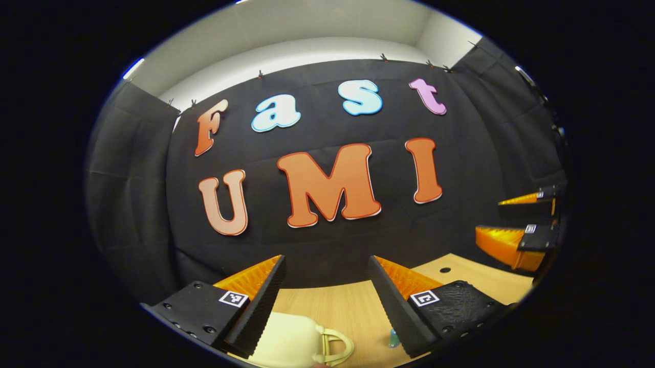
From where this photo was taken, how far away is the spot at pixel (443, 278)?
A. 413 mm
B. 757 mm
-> A.
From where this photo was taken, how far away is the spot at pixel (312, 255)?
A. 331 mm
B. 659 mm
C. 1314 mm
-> B.
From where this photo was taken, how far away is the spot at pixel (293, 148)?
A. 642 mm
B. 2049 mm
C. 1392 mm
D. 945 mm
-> A.
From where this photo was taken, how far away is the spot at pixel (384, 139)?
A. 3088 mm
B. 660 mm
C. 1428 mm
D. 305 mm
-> B.
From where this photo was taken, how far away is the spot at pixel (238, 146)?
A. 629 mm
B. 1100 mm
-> A.
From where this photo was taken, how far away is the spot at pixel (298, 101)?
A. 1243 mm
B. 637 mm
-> B.
